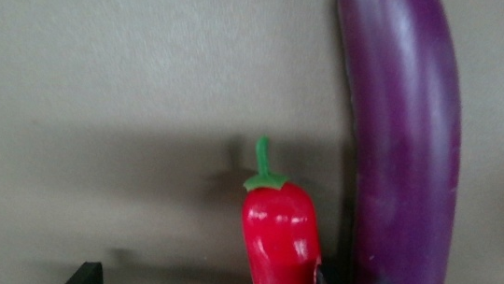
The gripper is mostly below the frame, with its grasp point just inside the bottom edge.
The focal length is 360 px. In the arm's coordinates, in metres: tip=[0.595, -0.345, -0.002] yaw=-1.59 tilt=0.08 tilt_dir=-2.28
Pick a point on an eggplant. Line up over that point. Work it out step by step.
Eggplant: pixel (405, 131)
Spot straight below the gripper: (210, 267)
Gap right in the picture ≈ 0.077 m
Gap up in the picture ≈ 0.064 m
Picture right, in the arm's axes = (cos(yaw), sin(yaw)) = (cos(-1.59), sin(-1.59)) = (-0.019, -1.000)
Picture up, in the arm's axes = (-sin(yaw), cos(yaw)) = (1.000, -0.019)
Move = gap right · picture right + gap up · picture up = 0.077 · (-0.019, -1.000) + 0.064 · (1.000, -0.019) = (0.063, -0.078) m
New position = tip + move = (0.595, -0.345) + (0.063, -0.078) = (0.658, -0.423) m
Distance to move = √(0.063² + (-0.078)²) = 0.100 m
Lined up before moving (within 0.02 m)? 0.100 ≥ 0.02, so no
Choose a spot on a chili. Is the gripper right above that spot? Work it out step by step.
Chili: pixel (281, 266)
Spot straight below the gripper: (210, 267)
Gap right in the picture ≈ 0.029 m
Gap up in the picture ≈ 0.012 m
Picture right, in the arm's axes = (cos(yaw), sin(yaw)) = (cos(-1.59), sin(-1.59)) = (-0.019, -1.000)
Picture up, in the arm's axes = (-sin(yaw), cos(yaw)) = (1.000, -0.019)
Move = gap right · picture right + gap up · picture up = 0.029 · (-0.019, -1.000) + 0.012 · (1.000, -0.019) = (0.011, -0.029) m
New position = tip + move = (0.595, -0.345) + (0.011, -0.029) = (0.606, -0.374) m
Distance to move = √(0.011² + (-0.029)²) = 0.031 m
Lined up (within 0.02 m)? 0.031 ≥ 0.02, so no
